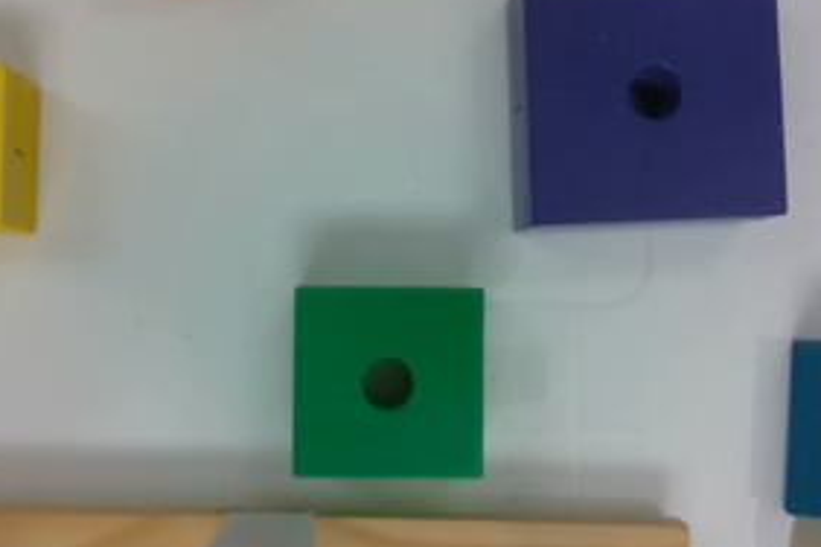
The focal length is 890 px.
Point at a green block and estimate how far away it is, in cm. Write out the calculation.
Position in the image: (388, 359)
Endpoints: (295, 382), (481, 382)
Apparent size = 481 - 295 = 186 px
Physical size ≈ 5.6 cm
Depth = focal length × physical size / apparent size = 890 × 5.6 / 186 = 26.8 cm
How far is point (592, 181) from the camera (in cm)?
27.0
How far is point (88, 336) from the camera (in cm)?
29.7
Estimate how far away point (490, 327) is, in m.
0.298
